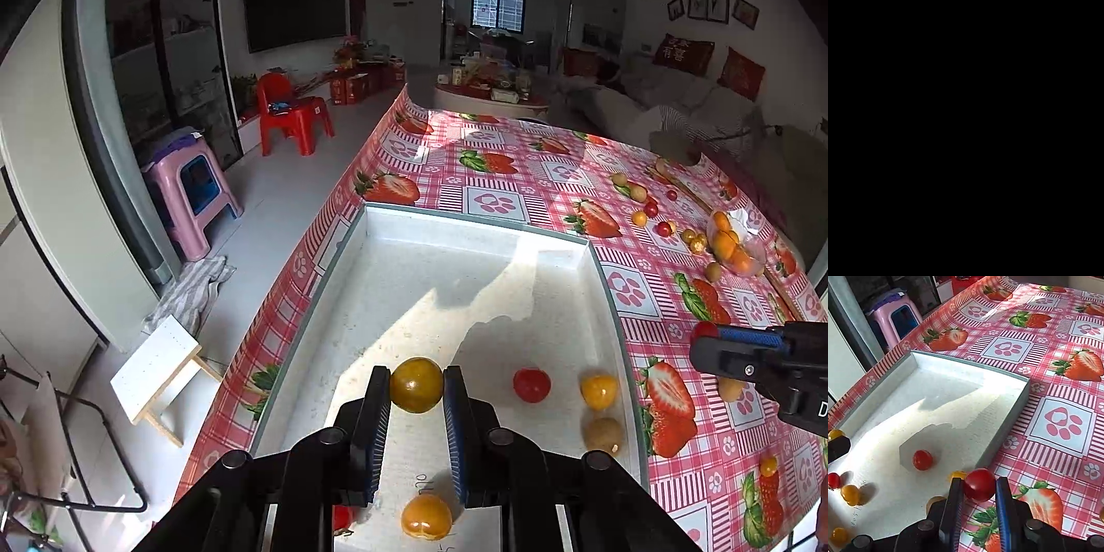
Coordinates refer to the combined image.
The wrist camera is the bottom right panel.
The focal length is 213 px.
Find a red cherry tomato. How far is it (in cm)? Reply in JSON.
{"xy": [979, 484], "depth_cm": 11.7}
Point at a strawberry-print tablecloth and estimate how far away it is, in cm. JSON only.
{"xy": [1080, 389], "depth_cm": 26.0}
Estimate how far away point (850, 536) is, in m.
0.193
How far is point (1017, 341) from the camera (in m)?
0.353
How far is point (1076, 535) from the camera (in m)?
0.165
